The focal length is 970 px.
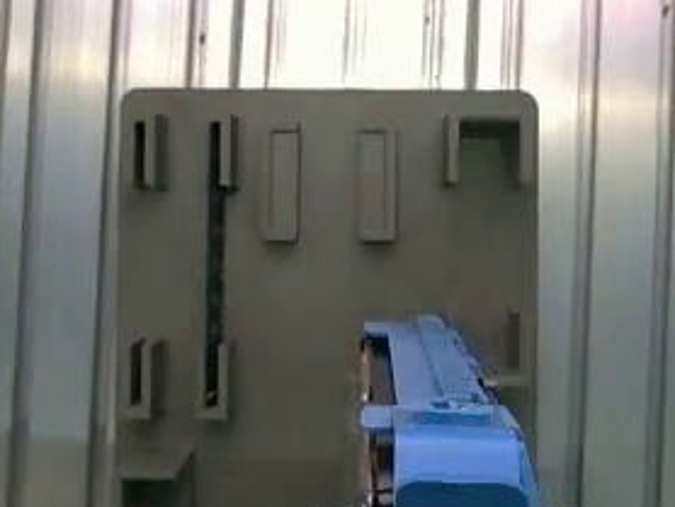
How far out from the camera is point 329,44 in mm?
484

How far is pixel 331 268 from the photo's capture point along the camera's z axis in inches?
18.74

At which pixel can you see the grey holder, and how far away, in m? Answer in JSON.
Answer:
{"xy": [321, 294], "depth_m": 0.477}

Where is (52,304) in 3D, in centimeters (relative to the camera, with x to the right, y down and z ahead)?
(-14.3, 2.5, 49.4)

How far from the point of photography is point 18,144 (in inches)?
19.37

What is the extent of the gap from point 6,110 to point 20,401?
0.485 feet

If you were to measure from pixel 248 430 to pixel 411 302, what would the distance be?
4.00 inches

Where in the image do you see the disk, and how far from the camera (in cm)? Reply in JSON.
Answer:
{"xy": [445, 500], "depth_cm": 12.8}

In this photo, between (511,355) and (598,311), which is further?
(598,311)

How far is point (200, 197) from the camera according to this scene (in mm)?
477

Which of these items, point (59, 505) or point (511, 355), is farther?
point (59, 505)

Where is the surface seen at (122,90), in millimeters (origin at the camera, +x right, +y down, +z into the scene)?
(-109, -83, 492)

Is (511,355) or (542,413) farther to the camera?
(542,413)

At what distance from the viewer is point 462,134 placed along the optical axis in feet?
1.522

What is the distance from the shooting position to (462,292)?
1.550 ft

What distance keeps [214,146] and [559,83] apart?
175 mm

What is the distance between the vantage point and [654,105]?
1.563ft

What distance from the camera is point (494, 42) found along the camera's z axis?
0.479 m

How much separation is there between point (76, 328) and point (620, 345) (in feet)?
0.896
